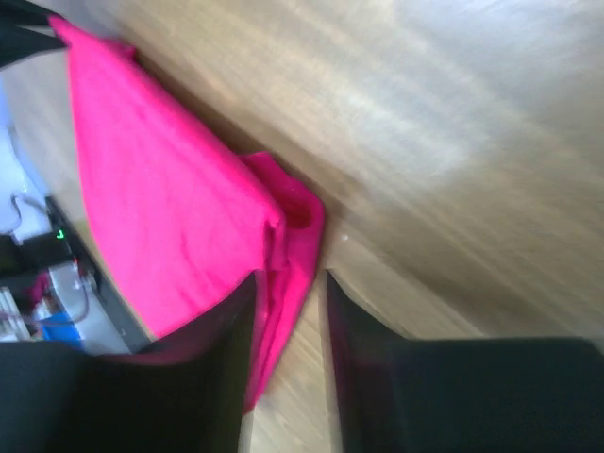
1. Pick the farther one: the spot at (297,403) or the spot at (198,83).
The spot at (297,403)
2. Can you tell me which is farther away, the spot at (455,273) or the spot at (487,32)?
The spot at (455,273)
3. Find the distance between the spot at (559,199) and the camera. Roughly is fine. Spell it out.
One hundred three millimetres
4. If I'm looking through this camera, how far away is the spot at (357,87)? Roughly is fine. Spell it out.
One hundred thirty-six millimetres
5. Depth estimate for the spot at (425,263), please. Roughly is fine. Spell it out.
One hundred forty-two millimetres
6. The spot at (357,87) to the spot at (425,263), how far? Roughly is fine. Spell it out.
Seventy-one millimetres
